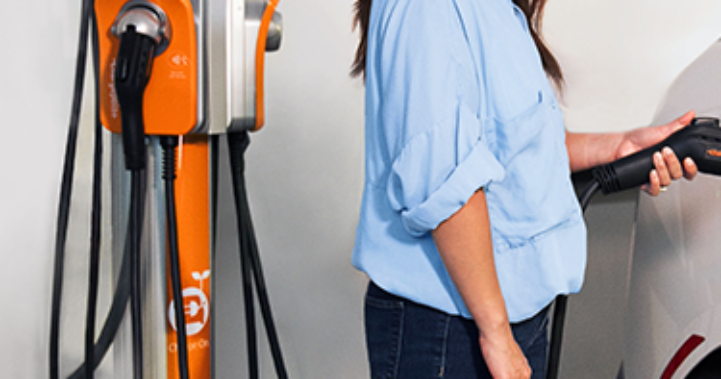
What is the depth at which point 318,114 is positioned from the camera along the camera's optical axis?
105 inches

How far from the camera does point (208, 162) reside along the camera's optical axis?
5.75ft

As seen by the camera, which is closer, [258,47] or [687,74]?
[258,47]

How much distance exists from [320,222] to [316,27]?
482 millimetres

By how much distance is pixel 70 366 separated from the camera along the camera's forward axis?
2.35 m

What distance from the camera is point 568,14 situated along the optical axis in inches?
124

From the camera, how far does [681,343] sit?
2.00 m

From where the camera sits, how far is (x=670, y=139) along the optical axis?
1.68 meters

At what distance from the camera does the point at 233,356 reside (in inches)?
101

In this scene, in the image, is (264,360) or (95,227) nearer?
(95,227)

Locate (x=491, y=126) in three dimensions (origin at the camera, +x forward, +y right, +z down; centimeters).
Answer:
(138, 17, -8)

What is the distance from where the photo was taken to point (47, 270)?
91.3 inches

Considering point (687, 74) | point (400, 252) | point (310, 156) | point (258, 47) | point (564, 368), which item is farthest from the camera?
point (564, 368)

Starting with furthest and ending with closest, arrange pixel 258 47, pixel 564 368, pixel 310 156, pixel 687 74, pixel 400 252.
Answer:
pixel 564 368 > pixel 310 156 > pixel 687 74 > pixel 258 47 > pixel 400 252

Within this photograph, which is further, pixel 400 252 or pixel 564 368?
pixel 564 368

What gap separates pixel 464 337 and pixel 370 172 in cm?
26

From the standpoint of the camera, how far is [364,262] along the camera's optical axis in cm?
147

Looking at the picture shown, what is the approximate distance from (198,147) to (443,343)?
55 centimetres

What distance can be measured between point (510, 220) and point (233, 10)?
548 mm

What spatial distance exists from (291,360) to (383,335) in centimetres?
129

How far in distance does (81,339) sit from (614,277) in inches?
67.8

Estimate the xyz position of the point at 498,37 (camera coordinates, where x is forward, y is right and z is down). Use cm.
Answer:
(140, 18, -20)

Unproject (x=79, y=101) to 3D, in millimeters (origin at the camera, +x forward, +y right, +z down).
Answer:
(2150, -548, -175)
